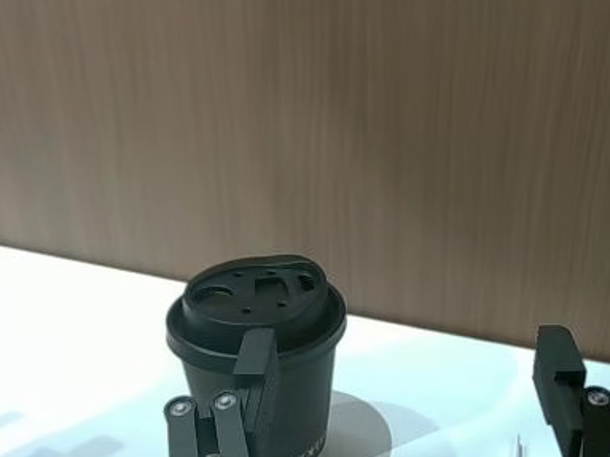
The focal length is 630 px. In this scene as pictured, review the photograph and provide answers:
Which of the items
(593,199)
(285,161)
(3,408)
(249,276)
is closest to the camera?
(249,276)

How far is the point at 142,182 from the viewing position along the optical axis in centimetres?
53.3

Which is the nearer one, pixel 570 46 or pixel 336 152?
pixel 570 46

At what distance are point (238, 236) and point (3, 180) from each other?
0.805ft

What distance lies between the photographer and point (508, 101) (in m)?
0.381

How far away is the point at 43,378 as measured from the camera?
43.8 centimetres

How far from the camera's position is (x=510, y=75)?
0.374 m

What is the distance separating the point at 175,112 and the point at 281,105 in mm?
91

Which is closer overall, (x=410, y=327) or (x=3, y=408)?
(x=3, y=408)

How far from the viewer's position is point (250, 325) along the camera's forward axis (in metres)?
0.286

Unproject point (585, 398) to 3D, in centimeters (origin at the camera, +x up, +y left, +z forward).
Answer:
(-4.1, -6.7, 14.5)

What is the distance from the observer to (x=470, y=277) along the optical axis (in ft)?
1.455

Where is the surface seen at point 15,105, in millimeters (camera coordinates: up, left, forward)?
(106, 247, 559)

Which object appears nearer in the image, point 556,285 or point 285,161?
point 556,285

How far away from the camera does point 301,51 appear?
42.6 centimetres

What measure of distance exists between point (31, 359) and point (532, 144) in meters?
0.373

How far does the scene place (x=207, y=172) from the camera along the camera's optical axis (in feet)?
1.645

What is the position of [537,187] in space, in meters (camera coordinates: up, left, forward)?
(0.027, -0.152, 0.396)

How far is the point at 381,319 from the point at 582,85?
0.230 metres

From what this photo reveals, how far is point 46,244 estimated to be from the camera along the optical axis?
614 mm

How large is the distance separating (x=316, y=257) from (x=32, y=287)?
25.1 cm

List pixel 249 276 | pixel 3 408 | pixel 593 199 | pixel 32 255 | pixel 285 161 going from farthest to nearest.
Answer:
pixel 32 255 > pixel 285 161 > pixel 3 408 > pixel 593 199 > pixel 249 276

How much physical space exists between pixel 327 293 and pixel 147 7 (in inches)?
10.75
